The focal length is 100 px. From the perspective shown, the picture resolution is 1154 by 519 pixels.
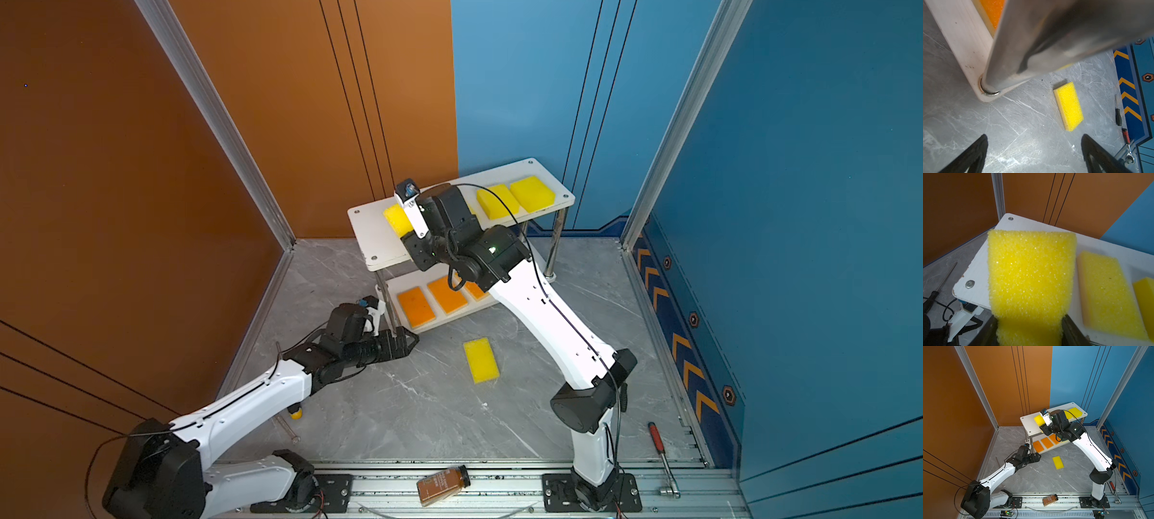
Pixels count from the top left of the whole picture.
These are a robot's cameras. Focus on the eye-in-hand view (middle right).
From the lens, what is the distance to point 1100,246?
9.27 inches

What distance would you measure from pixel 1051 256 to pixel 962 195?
61.7 cm

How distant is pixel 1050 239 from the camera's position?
7.4 centimetres

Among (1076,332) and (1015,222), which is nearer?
(1076,332)

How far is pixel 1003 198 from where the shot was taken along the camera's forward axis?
62.5 centimetres

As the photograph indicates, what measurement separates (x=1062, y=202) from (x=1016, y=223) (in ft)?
0.981

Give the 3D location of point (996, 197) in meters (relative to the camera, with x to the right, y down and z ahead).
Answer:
(-0.275, -0.378, 0.610)

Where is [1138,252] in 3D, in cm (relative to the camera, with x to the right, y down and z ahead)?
(23.8, -1.6, 24.8)

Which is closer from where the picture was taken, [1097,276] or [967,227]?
[1097,276]

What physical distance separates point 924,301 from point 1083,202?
2.482ft

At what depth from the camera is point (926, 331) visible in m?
0.146

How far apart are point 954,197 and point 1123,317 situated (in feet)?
2.239

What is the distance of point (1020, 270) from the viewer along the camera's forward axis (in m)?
0.073

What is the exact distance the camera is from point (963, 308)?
0.223 metres

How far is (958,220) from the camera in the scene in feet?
1.638

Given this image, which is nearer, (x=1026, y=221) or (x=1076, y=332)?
(x=1076, y=332)

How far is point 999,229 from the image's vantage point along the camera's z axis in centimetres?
20.5
